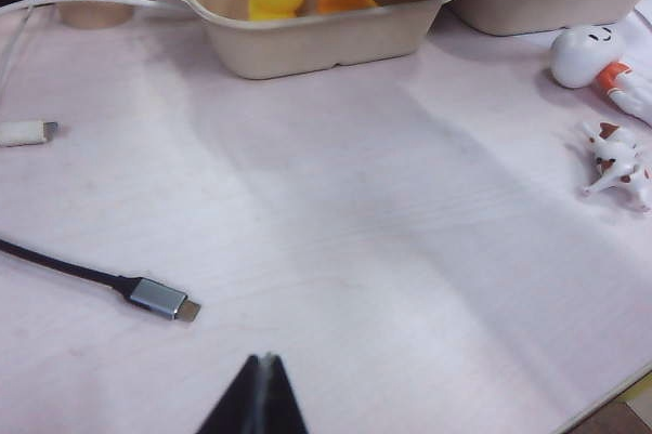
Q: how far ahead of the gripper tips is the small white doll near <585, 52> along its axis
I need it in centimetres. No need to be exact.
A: Approx. 25 centimetres.
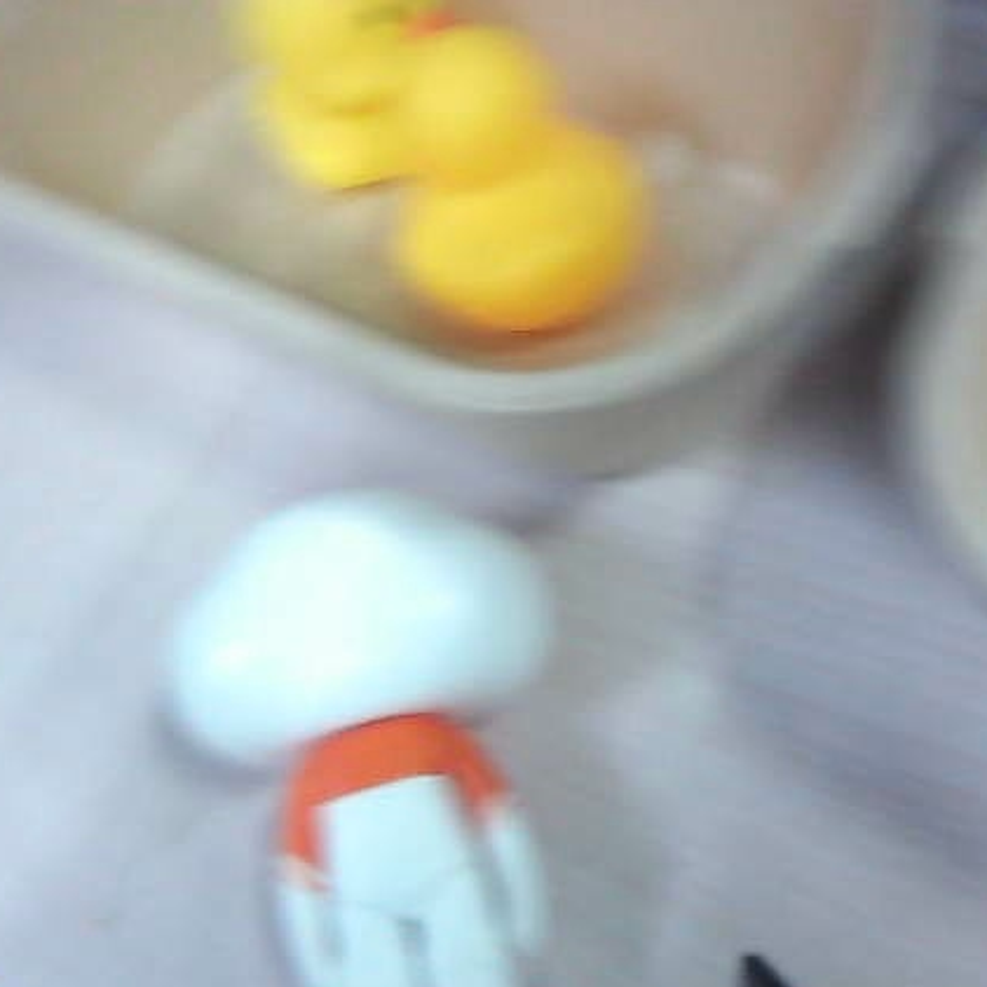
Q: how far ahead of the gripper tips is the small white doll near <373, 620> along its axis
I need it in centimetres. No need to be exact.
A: Approx. 6 centimetres.
